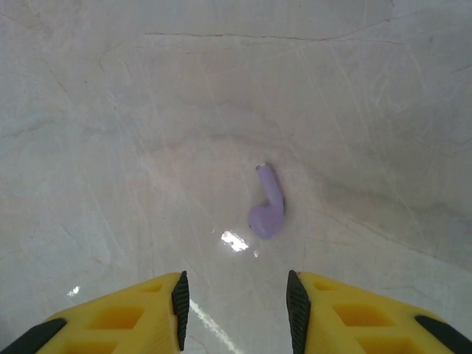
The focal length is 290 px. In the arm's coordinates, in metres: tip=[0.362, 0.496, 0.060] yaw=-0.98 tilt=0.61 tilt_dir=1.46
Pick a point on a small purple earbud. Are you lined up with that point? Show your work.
Small purple earbud: pixel (266, 217)
Where the gripper would land if lowered straight down: (282, 247)
Gap right in the image: about -0.007 m
Gap up in the image: about 0.013 m
Image right, in the arm's axes = (cos(yaw), sin(yaw)) = (cos(-0.98), sin(-0.98)) = (0.557, -0.830)
Image up, in the arm's axes = (-sin(yaw), cos(yaw)) = (0.830, 0.557)
Move = gap right * image right + gap up * image up = -0.007 * (0.557, -0.830) + 0.013 * (0.830, 0.557) = (0.007, 0.013) m
Target = tip + move = (0.362, 0.496) + (0.007, 0.013) = (0.369, 0.509) m
Length of the move = sqrt(0.007^2 + 0.013^2) = 0.015 m
Lined up (within 0.02 m)? 0.015 < 0.02, so yes
